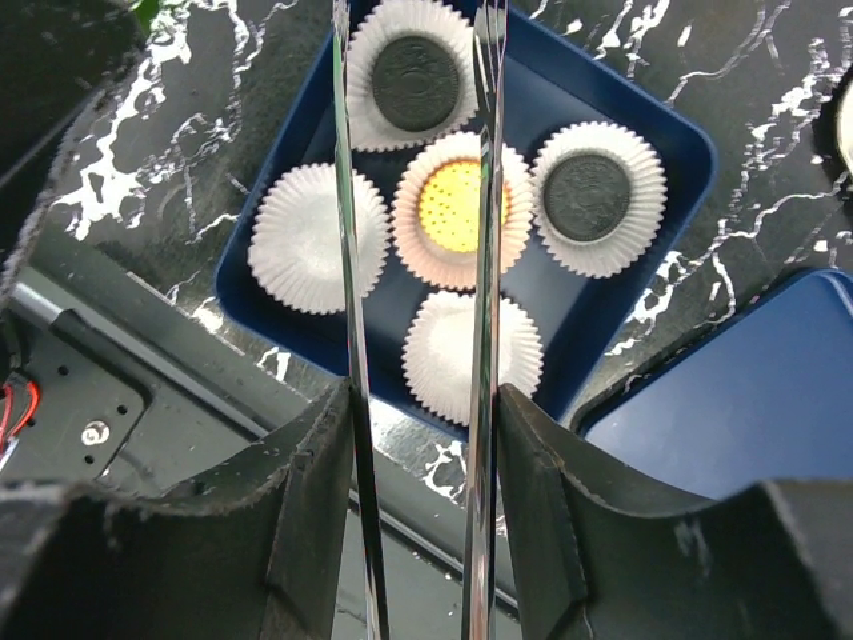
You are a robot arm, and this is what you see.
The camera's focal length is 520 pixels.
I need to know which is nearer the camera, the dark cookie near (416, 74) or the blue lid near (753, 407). The dark cookie.
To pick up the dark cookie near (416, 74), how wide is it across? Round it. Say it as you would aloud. Two inches.
